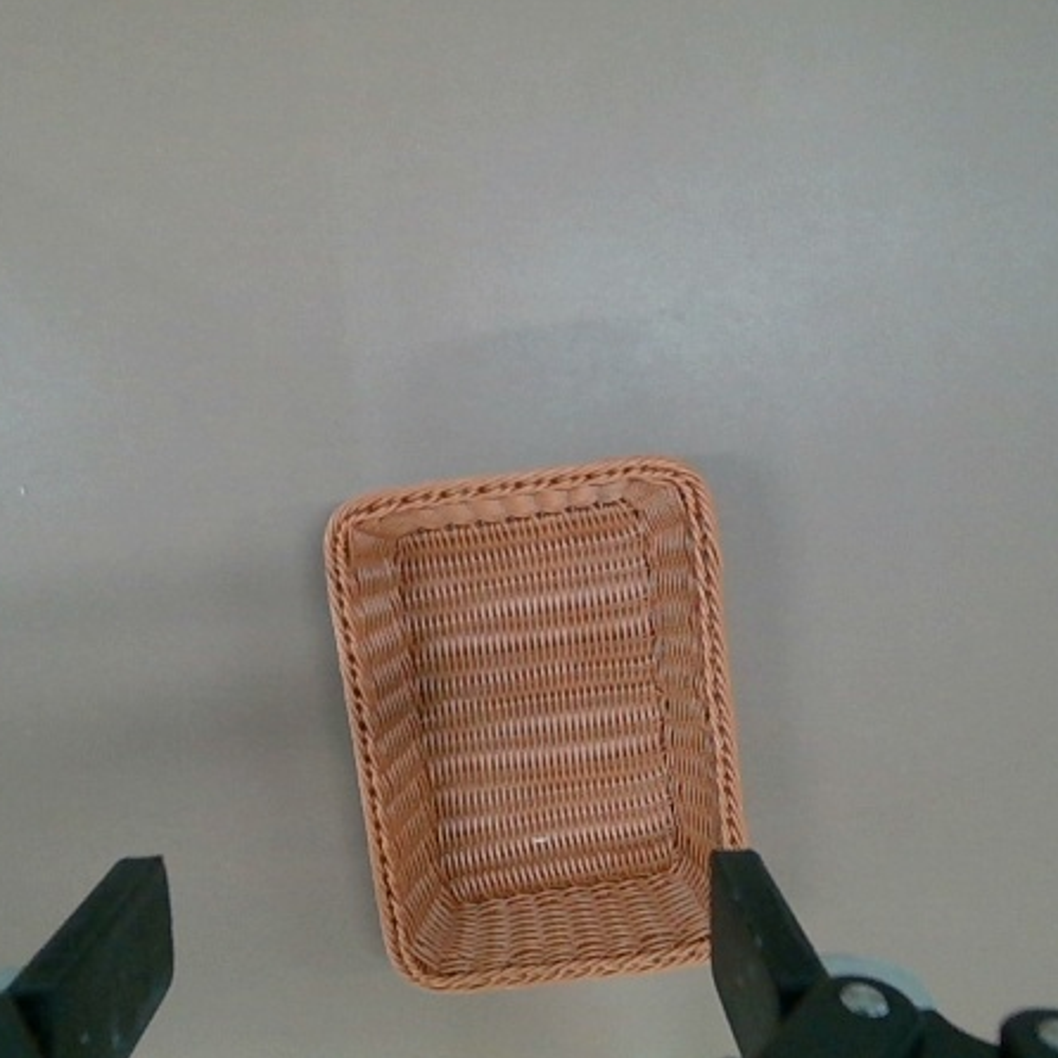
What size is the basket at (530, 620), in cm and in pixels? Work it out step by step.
True span ~ 33.9 cm
Edges: (511, 476), (576, 975)
Apparent span = sqrt((576 - 511)**2 + (975 - 476)**2) = 503 px
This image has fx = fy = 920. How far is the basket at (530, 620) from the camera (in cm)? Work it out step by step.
Distance = focal length * true span / apparent span = 920 * 33.9 / 503 = 62.0 cm
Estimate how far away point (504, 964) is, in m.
0.628
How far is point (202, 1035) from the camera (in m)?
0.691
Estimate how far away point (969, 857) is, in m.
0.653
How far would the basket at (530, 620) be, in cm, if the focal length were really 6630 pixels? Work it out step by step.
Distance = focal length * true span / apparent span = 6630 * 33.9 / 503 = 446.8 cm
